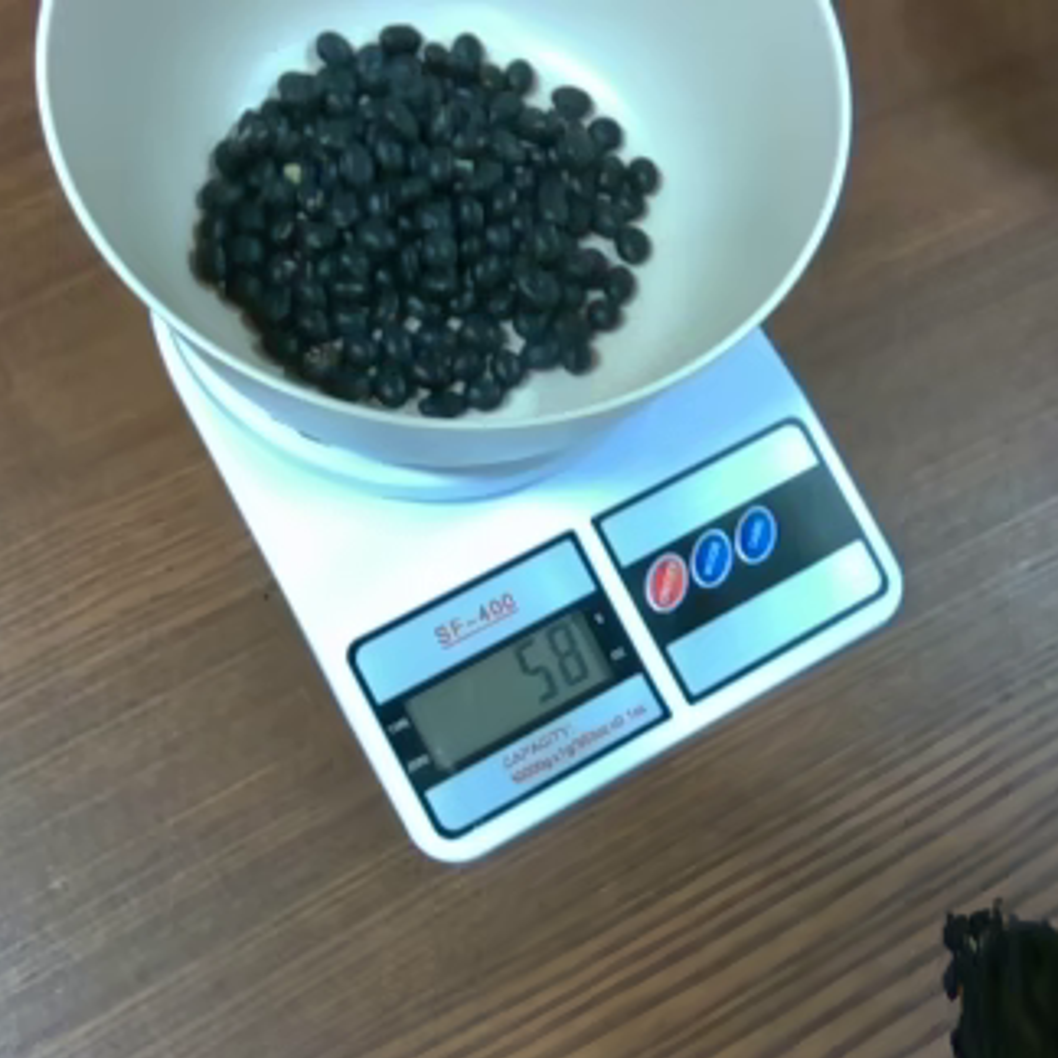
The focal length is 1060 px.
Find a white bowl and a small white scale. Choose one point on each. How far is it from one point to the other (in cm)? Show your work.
White bowl: at (716, 76), depth ≈ 26.3 cm
Small white scale: at (556, 605), depth ≈ 27.6 cm
Offset in the image plane ≈ 13.8 cm
Depth offset = 27.6 - 26.3 = 1.3 cm
Straight-line distance = sqrt(offset in the image plane^2 + depth offset^2) = sqrt(13.8^2 + 1.3^2) = 13.9 cm
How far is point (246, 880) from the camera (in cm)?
27.2
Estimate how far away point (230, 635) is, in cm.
28.6
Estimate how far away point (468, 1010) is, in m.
0.269
